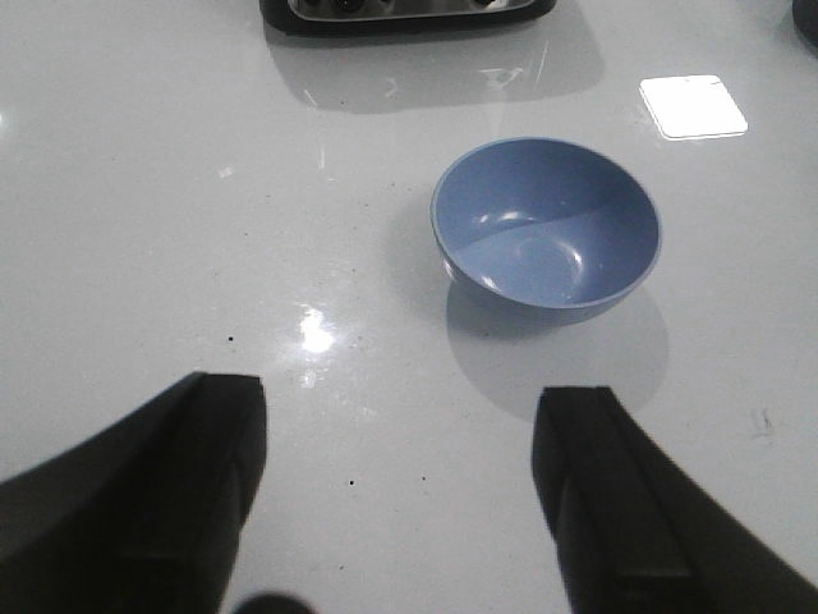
Q1. Could you tell me the width of the blue bowl at pixel [550, 236]?
A: 0.191 metres
B: 0.276 metres
C: 0.133 metres
D: 0.398 metres
A1. C

Q2. Estimate the camera's range to the blue bowl at pixel [550, 236].
A: 0.428 metres
B: 0.139 metres
C: 0.750 metres
D: 0.244 metres
A2. A

